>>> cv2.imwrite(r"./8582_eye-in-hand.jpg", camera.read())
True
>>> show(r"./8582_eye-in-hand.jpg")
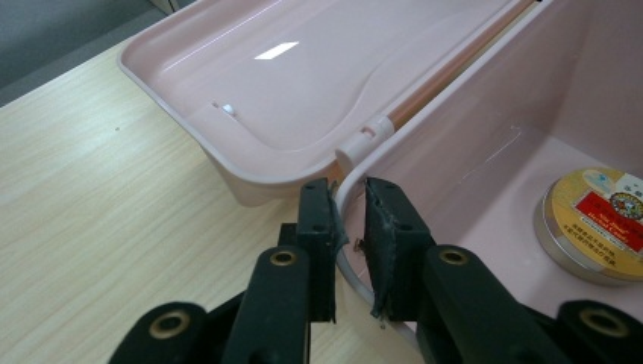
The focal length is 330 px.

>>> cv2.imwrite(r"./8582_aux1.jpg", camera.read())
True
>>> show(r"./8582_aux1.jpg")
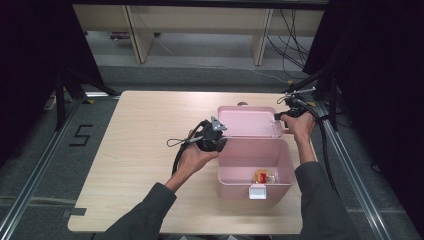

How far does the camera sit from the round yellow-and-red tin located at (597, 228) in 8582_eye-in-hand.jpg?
19.8 centimeters

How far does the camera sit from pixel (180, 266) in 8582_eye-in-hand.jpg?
22.7 centimeters

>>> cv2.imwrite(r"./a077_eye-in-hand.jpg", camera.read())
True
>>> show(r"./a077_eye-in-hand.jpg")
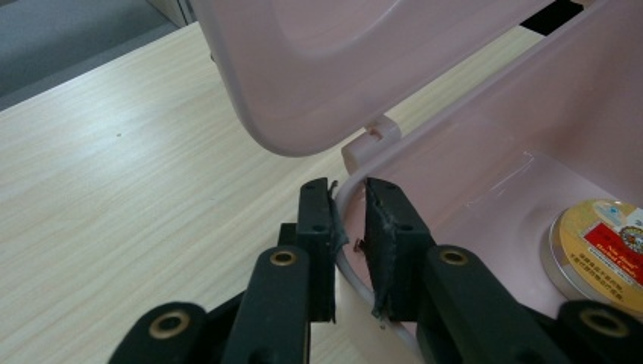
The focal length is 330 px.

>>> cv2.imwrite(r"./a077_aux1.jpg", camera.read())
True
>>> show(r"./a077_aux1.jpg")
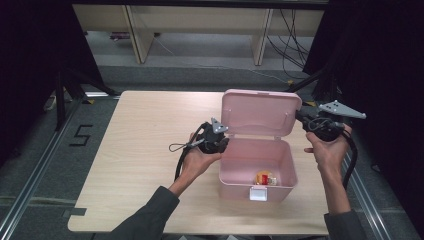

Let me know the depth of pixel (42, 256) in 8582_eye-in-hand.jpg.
23.9 centimeters

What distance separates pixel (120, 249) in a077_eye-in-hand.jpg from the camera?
23.3 centimeters

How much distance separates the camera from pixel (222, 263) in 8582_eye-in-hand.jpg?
22.5 centimeters

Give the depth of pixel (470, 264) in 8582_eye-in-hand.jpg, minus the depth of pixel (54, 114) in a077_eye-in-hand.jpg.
-25.1 centimeters

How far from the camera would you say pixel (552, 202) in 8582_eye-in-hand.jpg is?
21.0 centimeters

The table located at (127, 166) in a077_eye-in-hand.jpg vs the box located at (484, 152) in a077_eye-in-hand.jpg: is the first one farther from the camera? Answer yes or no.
Yes

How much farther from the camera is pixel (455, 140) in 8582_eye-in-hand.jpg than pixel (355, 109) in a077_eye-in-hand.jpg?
6.2 centimeters

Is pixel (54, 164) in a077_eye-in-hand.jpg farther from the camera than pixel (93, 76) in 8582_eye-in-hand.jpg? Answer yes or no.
No

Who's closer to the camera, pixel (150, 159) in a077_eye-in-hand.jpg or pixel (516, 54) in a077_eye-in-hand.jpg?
Pixel (150, 159) in a077_eye-in-hand.jpg

